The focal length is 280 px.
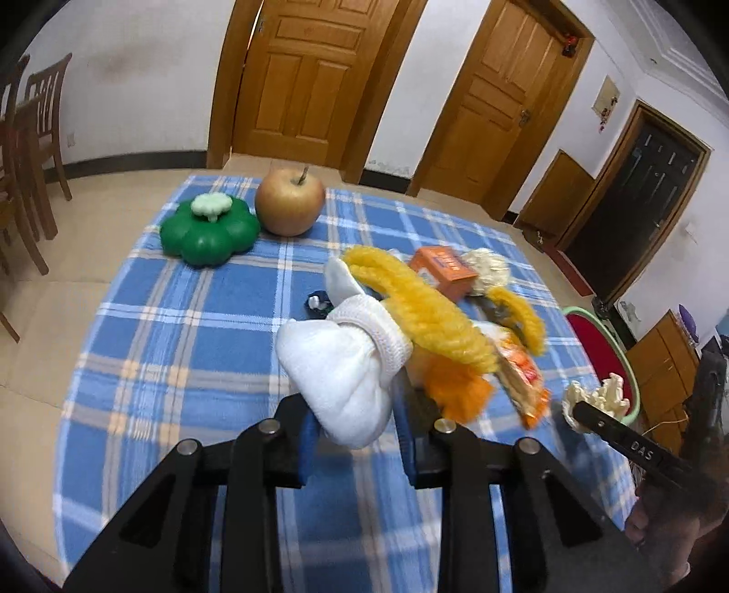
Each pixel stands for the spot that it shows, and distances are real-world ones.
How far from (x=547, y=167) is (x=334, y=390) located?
8.497 feet

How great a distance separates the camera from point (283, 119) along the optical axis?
147.4 centimetres

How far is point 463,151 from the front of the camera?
183.7cm

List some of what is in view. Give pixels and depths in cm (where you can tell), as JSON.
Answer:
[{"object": "apple", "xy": [290, 201], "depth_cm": 23.0}, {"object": "white foam fruit net", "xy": [490, 271]}, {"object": "yellow foam net", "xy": [424, 306]}, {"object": "green flower-shaped container", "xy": [210, 231], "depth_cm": 20.2}, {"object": "blue plaid tablecloth", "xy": [182, 342], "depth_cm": 15.9}]

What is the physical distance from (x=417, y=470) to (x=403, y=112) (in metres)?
1.763

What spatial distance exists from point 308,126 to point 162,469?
1918 millimetres

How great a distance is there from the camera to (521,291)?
1.118ft

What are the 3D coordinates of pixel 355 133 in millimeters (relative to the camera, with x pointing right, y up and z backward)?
(-39, 1052, -1532)

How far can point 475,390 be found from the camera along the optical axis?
0.560ft

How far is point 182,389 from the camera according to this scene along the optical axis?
13.8cm

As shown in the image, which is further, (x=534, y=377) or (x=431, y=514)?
(x=534, y=377)

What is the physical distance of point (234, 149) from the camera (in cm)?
155.3

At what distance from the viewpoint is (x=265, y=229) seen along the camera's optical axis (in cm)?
26.4

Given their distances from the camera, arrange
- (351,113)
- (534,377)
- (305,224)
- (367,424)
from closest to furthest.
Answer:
(367,424) < (534,377) < (305,224) < (351,113)

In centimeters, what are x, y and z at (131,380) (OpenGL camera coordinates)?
(-14.4, -4.9, -12.6)

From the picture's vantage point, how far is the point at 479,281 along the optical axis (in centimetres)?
25.9

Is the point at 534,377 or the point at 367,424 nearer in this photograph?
the point at 367,424

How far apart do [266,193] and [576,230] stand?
3126 millimetres
